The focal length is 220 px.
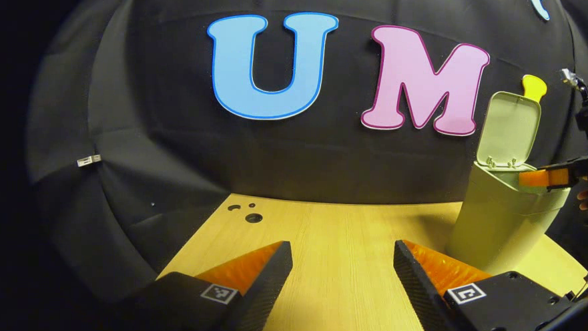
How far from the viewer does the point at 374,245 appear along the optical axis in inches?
18.61

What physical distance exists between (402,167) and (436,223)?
0.753ft

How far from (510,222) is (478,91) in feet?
1.35

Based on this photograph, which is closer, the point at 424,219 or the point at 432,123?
the point at 432,123

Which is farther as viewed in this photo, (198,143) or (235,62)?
(198,143)

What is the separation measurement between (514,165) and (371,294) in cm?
49.6

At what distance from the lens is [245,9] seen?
384mm

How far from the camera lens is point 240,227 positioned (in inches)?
22.28

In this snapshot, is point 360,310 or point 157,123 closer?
point 360,310

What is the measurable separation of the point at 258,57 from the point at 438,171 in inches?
23.61

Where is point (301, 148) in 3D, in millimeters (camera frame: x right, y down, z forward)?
(18, -50, 555)

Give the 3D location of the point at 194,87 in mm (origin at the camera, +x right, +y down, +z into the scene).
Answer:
(-280, -226, 497)

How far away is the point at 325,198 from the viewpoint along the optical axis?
0.64 metres

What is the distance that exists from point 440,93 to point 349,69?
9.68 inches

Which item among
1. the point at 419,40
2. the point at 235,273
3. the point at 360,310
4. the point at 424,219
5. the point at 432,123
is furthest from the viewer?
the point at 424,219

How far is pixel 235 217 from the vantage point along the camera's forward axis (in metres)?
0.61

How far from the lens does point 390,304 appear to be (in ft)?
0.96

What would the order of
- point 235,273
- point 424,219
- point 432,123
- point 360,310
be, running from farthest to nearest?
1. point 424,219
2. point 432,123
3. point 360,310
4. point 235,273

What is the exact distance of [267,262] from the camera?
0.399ft

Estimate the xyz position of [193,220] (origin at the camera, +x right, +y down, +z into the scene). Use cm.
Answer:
(-38.6, 23.4, 71.7)

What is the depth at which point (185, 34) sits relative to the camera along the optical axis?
429 millimetres

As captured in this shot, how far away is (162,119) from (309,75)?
46.8cm

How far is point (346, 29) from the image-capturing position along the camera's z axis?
38.8 cm
